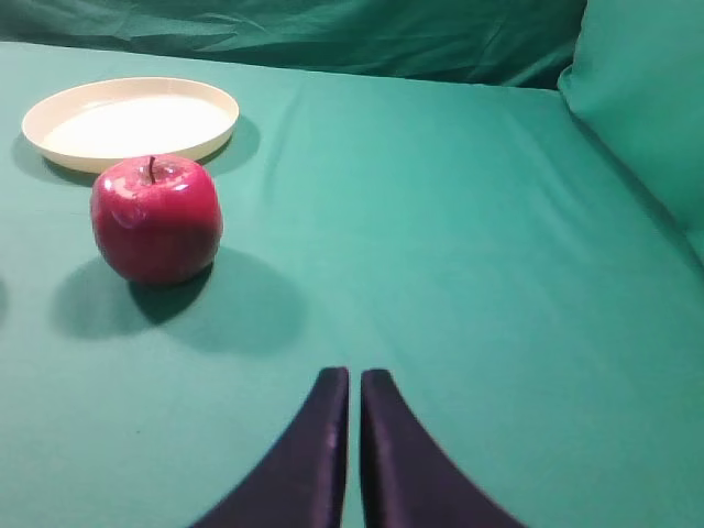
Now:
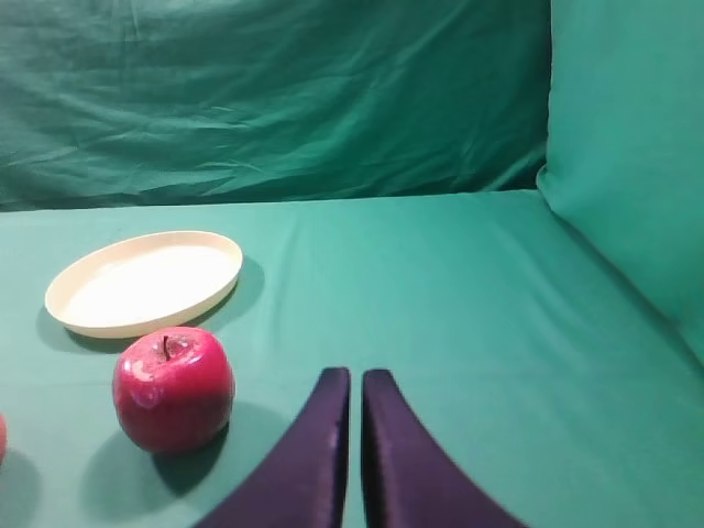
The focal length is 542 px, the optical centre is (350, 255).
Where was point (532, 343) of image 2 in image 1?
[534, 231]
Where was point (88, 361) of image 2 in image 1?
[66, 191]
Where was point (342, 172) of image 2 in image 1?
[354, 44]
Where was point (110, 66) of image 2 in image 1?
out of view
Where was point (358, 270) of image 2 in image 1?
[360, 143]
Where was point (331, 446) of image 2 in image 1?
on the gripper
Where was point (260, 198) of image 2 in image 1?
[261, 63]
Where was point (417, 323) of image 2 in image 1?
[417, 199]
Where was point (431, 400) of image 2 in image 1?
[424, 270]
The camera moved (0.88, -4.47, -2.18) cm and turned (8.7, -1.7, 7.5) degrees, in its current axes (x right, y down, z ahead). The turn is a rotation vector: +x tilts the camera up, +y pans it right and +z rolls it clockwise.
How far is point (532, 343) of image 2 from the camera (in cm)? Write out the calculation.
In image 1: (534, 231)
Lens distortion: small
Without the rotation = (534, 231) rotated by (-8.7, 1.7, -7.5) degrees = (553, 288)
Parallax in y = 288 - 343 = -55 px
Pixels from centre = 288 - 255 = 33 px
Depth = (focal length · move down - pixels from centre · move ahead) / parallax = (542 · (-4.47) - 33 · (-2.18)) / (-55) = (-2422.74 - (-71.94)) / (-55) = -2350.8 / (-55) = 42.7 cm
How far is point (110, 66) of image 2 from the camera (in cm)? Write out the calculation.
In image 1: out of view, so can't triangulate
Estimated depth ≈ 71.0 cm
